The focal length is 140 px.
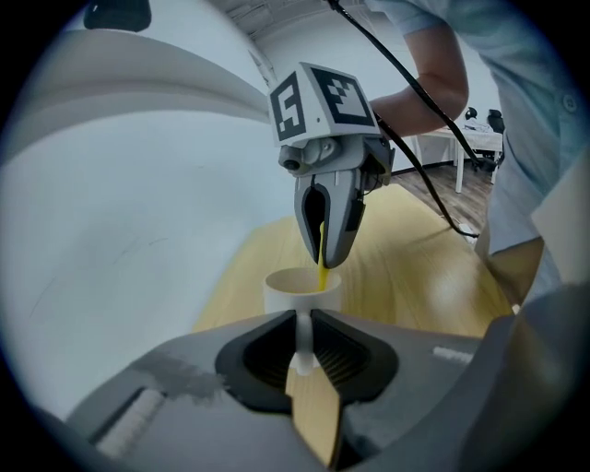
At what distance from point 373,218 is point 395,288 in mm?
189

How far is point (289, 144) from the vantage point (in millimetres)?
116

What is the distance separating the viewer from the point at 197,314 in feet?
0.985

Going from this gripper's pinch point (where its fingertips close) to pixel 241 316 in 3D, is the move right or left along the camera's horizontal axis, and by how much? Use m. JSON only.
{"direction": "left", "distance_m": 0.122}

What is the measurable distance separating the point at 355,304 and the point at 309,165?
0.192m

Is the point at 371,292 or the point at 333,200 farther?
the point at 371,292

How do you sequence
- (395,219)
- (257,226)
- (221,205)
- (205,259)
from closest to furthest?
1. (395,219)
2. (205,259)
3. (221,205)
4. (257,226)

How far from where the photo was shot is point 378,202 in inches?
14.11

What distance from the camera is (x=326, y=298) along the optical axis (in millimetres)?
119

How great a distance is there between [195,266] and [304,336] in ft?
1.258

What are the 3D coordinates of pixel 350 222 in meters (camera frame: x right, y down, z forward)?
(0.050, -0.014, 0.123)

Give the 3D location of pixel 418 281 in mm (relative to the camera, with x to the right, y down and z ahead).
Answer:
(174, 63, 158)

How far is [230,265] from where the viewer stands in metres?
0.436

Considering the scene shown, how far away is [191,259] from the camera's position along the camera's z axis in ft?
1.097

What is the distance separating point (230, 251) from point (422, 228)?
1.835 ft

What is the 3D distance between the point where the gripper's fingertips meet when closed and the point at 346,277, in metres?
0.141

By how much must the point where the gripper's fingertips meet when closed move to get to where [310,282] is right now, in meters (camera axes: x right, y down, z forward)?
(0.008, 0.000, 0.052)

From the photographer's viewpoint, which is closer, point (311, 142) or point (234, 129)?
point (311, 142)

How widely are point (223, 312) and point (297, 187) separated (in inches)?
12.20

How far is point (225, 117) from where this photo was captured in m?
0.565

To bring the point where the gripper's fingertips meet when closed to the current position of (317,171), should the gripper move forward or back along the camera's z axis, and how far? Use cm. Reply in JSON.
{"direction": "forward", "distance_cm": 2.2}

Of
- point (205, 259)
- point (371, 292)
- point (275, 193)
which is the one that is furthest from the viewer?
point (275, 193)

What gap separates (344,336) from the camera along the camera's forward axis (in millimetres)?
62

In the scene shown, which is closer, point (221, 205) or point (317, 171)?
point (317, 171)

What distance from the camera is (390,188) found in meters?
0.389

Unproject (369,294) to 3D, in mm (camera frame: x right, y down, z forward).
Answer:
(107, 84, 184)

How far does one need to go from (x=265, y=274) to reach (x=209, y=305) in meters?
0.180
